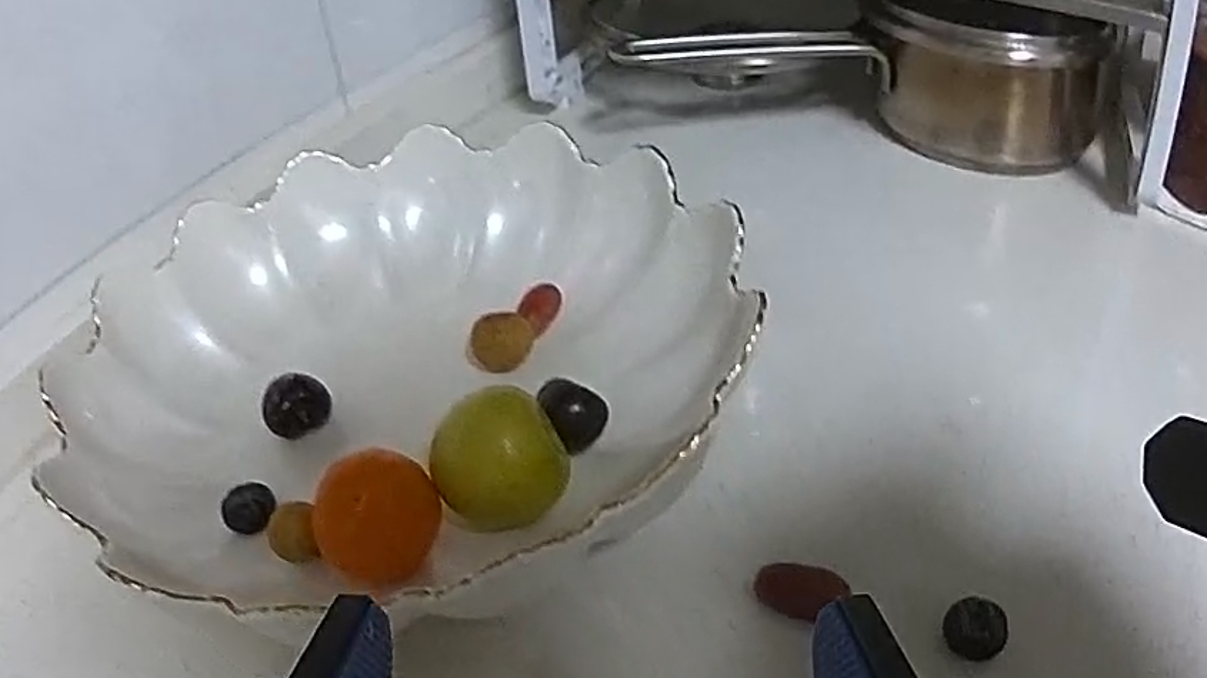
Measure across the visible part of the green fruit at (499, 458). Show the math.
Actual size ≈ 4.3 cm
Edges: (442, 494), (551, 427)
Apparent size = √((551 − 442)² + (494 − 427)²) = 128 px
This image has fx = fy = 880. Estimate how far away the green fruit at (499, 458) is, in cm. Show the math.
Distance from the camera = focal length × actual size ÷ apparent size = 880 × 4.3 ÷ 128 = 29.6 cm
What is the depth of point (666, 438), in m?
0.311
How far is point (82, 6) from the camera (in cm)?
33.7
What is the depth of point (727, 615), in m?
0.286
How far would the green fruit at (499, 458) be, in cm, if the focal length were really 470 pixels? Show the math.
Distance from the camera = focal length × actual size ÷ apparent size = 470 × 4.3 ÷ 128 = 15.8 cm
